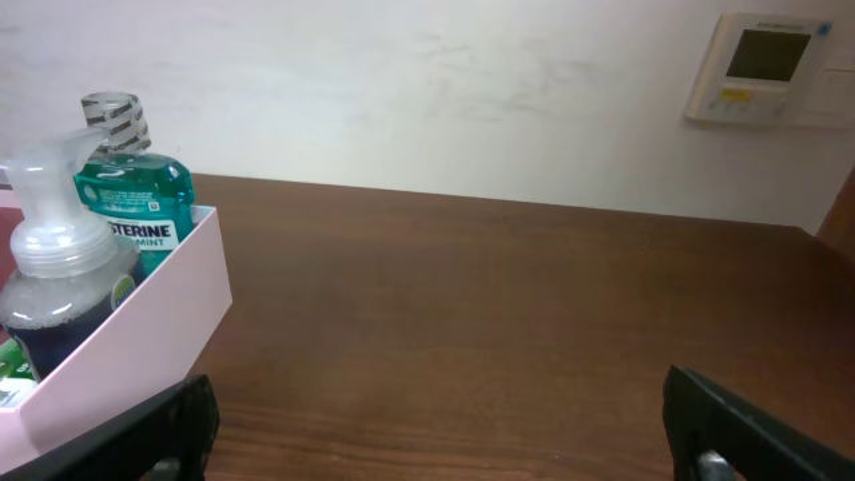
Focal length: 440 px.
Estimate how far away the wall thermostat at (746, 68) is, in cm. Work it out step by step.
Physical span ≈ 13.6 cm
Endpoints: (703, 65), (815, 75)
Apparent span = √((815 − 703)² + (75 − 65)²) = 112 px
Distance = focal length × physical span ÷ apparent span = 440 × 13.6 ÷ 112 = 53.4 cm
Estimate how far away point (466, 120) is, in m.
0.578
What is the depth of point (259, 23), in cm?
52.8
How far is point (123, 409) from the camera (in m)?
0.236
